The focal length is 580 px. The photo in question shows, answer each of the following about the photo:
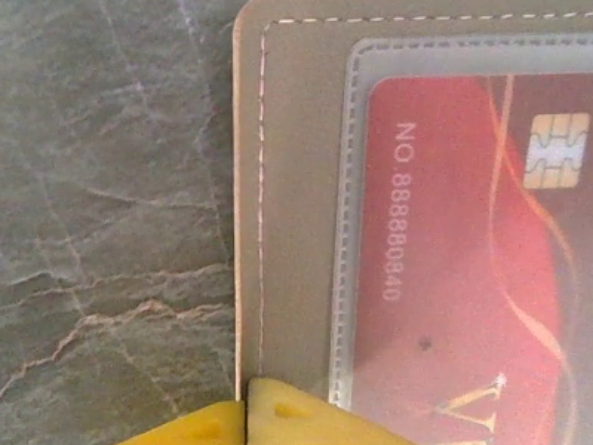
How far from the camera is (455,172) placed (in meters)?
0.084

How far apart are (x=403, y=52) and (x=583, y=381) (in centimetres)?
6.4

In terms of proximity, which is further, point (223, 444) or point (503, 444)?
point (503, 444)

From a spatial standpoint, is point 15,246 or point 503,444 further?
point 503,444

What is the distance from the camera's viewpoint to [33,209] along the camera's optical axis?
0.079 meters

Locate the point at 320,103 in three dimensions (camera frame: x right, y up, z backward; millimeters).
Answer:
(3, 16, -78)

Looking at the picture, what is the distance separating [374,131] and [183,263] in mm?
34

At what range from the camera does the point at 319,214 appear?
8.4cm

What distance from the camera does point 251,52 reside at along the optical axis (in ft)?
0.245

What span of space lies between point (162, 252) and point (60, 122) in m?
0.024

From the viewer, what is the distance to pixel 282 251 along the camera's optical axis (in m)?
0.085

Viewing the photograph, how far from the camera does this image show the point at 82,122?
7.7 centimetres

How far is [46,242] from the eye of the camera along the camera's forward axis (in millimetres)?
81

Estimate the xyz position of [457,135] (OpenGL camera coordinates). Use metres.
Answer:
(0.022, 0.012, -0.082)

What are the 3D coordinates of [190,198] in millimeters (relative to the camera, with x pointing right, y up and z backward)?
(-16, 4, -85)

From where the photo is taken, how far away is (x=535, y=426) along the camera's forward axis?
10.4 centimetres

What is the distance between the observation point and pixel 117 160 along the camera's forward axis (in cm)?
8.0

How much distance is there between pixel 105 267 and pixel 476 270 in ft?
0.181

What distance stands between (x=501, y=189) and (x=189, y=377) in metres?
0.056

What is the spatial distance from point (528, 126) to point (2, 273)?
77 mm
